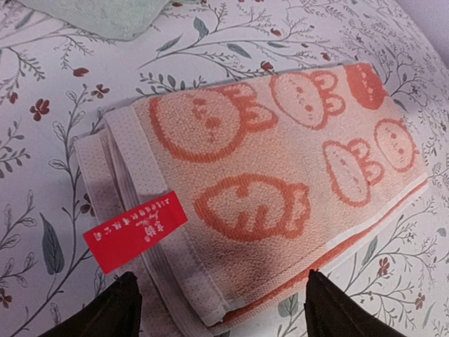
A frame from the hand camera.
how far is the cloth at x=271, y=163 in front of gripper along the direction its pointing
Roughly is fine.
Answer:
Approx. 5 cm.
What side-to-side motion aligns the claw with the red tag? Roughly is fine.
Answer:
Left 3 cm.
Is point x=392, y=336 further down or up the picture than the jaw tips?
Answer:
Down.
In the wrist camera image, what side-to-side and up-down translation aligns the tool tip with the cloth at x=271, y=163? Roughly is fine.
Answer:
Right 3 cm, up 3 cm.
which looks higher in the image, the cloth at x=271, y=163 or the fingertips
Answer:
The cloth at x=271, y=163.
